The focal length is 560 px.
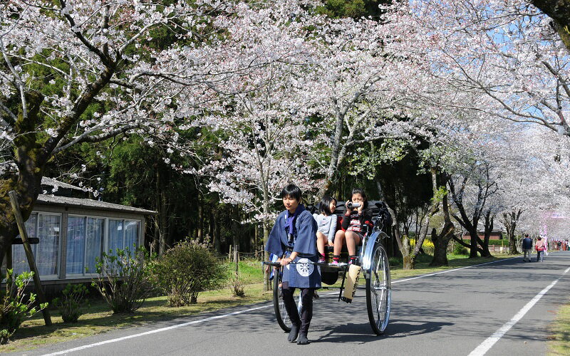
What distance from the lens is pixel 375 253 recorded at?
784 cm

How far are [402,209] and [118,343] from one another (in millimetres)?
31685

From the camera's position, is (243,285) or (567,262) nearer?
(243,285)

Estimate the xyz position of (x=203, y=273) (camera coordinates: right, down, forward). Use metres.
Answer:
(-1.99, 2.34, 13.71)

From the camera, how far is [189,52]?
10.6m

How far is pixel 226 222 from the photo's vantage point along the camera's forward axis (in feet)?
130

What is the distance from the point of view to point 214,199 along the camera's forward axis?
32.5 meters

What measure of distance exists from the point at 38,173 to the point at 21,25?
3442mm

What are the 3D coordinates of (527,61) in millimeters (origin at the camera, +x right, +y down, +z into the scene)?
(5701, -2737, 13211)

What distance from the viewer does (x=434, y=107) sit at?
23312mm

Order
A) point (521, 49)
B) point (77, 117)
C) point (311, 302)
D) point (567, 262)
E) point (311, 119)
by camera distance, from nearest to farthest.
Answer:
point (311, 302) < point (77, 117) < point (521, 49) < point (311, 119) < point (567, 262)

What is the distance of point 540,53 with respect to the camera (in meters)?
13.1

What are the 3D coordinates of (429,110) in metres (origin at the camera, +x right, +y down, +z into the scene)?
(6.32, -2.97, 24.50)

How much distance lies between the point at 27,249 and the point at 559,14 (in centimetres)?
835

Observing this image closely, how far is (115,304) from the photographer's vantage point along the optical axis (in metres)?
11.2

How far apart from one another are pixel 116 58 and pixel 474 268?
79.6ft

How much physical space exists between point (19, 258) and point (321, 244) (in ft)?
35.3

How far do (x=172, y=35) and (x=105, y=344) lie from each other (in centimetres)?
2040

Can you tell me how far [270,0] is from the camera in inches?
571

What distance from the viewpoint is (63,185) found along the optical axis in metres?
19.0

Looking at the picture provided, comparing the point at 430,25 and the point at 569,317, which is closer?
the point at 569,317

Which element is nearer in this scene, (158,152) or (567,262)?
(158,152)

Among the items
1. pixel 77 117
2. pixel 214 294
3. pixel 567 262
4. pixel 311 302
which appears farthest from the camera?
pixel 567 262
